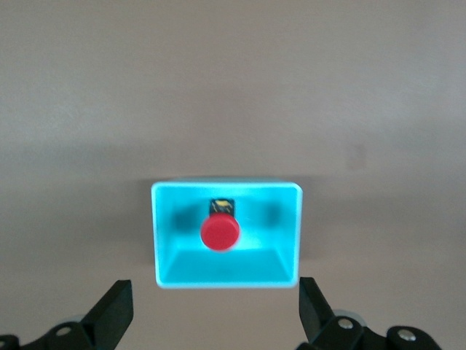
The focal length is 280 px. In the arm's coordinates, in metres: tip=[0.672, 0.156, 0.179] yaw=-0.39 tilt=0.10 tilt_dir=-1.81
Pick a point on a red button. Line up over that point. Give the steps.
Red button: at (220, 229)
Spot straight below the gripper: (222, 223)
Offset right in the picture ≈ -0.002 m
Offset up in the picture ≈ -0.005 m
Picture right, in the arm's axes = (cos(yaw), sin(yaw)) = (cos(-0.39), sin(-0.39)) = (0.925, -0.380)
Picture up, in the arm's axes = (-sin(yaw), cos(yaw)) = (0.380, 0.925)
Move = offset right × picture right + offset up × picture up = -0.002 × (0.925, -0.380) + (-0.005) × (0.380, 0.925) = (-0.004, -0.004) m
Target = tip + move = (0.672, 0.156) + (-0.004, -0.004) = (0.668, 0.152) m
Distance to move = √((-0.004)² + (-0.004)²) = 0.006 m
Already lined up (within 0.02 m)? 0.006 < 0.02, so yes
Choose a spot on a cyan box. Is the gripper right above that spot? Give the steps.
Cyan box: at (263, 260)
Spot straight below the gripper: (222, 223)
Offset right in the picture ≈ 0.045 m
Offset up in the picture ≈ -0.071 m
Picture right, in the arm's axes = (cos(yaw), sin(yaw)) = (cos(-0.39), sin(-0.39)) = (0.925, -0.380)
Picture up, in the arm's axes = (-sin(yaw), cos(yaw)) = (0.380, 0.925)
Move = offset right × picture right + offset up × picture up = 0.045 × (0.925, -0.380) + (-0.071) × (0.380, 0.925) = (0.015, -0.083) m
Target = tip + move = (0.672, 0.156) + (0.015, -0.083) = (0.687, 0.073) m
Distance to move = √(0.015² + (-0.083)²) = 0.084 m
Lined up (within 0.02 m)? 0.084 ≥ 0.02, so no
